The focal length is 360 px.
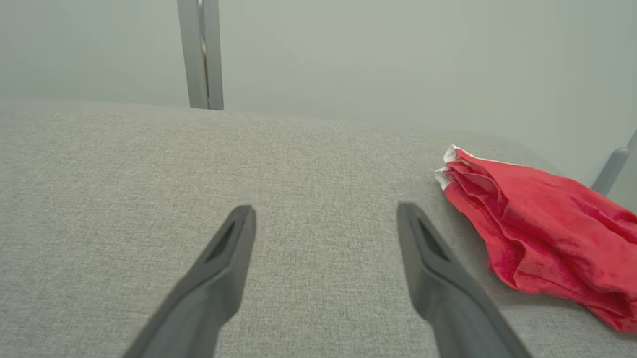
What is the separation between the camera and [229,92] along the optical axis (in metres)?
0.783

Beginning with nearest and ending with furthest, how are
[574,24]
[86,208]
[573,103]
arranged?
[86,208]
[574,24]
[573,103]

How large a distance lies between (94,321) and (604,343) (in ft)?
1.032

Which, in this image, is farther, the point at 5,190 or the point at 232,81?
the point at 232,81

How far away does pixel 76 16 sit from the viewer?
682 mm

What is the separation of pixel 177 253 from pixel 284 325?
90mm

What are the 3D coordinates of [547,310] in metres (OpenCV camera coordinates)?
(0.156, 0.090, 0.240)

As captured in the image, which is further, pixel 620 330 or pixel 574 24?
pixel 574 24

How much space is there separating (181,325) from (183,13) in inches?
29.61

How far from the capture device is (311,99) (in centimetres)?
79.3

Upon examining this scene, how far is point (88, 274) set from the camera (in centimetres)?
21.8

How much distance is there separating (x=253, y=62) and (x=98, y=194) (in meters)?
0.535

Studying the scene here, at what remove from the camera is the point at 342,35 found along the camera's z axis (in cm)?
72.0

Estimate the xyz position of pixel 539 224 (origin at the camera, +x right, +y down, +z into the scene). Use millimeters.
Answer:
(144, 30, 232)

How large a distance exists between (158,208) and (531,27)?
776 mm

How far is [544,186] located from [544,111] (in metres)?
0.646

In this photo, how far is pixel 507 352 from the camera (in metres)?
0.061

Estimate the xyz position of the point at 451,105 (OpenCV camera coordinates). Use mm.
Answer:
(298, -164, 804)

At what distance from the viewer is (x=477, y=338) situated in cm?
6.5

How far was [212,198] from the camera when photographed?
0.292m

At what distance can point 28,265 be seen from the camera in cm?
21.8

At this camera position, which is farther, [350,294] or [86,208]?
[86,208]

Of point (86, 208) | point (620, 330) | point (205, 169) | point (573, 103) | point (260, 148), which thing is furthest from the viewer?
point (573, 103)
